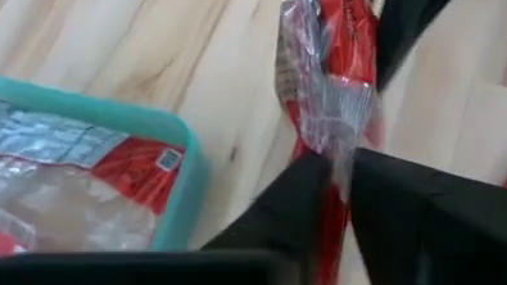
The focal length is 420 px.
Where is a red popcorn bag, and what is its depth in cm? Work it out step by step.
Position in the image: (325, 49)
Opposite edges: (290, 117), (379, 113)
Apparent size = sqrt((379 - 290)^2 + (117 - 113)^2) = 89 px
Physical size: about 2.2 cm
Depth = focal length * physical size / apparent size = 420 * 2.2 / 89 = 10.4 cm
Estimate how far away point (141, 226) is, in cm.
22.2
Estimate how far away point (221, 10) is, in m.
0.34
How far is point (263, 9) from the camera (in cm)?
33.5
